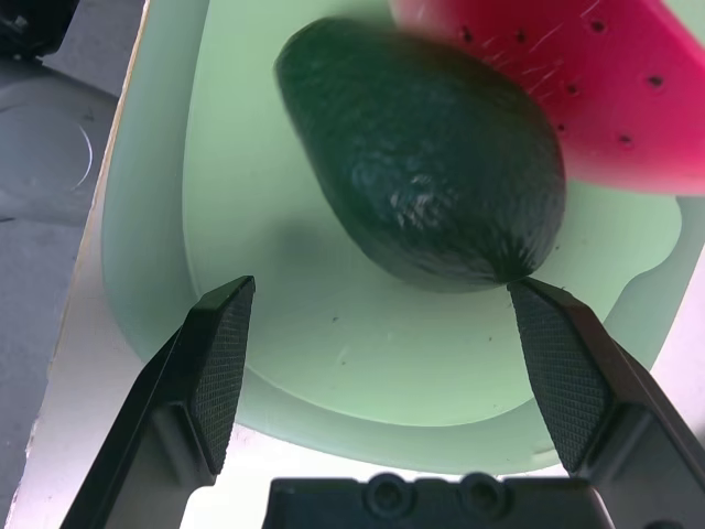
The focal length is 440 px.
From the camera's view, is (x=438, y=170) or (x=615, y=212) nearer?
(x=438, y=170)

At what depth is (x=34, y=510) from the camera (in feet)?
0.513

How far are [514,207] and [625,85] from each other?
0.130 feet

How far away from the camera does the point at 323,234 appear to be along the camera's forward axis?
0.505 feet

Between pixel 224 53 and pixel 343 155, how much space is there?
0.059m

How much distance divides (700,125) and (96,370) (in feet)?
0.630

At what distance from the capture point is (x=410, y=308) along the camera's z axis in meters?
0.165

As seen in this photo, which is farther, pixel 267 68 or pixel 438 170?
pixel 267 68

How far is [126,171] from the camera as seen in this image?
13.5 centimetres

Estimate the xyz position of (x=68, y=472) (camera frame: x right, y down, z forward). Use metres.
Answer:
(-0.101, 0.076, 0.156)

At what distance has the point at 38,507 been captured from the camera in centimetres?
15.6

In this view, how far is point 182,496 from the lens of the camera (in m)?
0.085

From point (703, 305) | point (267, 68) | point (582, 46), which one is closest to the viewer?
point (582, 46)

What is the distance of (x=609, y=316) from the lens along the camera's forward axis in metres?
0.175

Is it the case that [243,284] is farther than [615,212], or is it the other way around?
[615,212]

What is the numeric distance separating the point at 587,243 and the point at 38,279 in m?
0.913

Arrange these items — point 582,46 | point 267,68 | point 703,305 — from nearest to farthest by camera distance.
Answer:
1. point 582,46
2. point 267,68
3. point 703,305

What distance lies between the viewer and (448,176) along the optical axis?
0.103 m

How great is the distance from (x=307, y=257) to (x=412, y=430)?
84 mm

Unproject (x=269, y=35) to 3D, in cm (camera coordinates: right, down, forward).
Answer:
(-2.4, -7.2, 13.5)

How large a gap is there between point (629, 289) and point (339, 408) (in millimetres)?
128

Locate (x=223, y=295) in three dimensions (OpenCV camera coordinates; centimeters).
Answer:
(-3.1, 0.8, 10.9)

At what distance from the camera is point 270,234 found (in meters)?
0.150
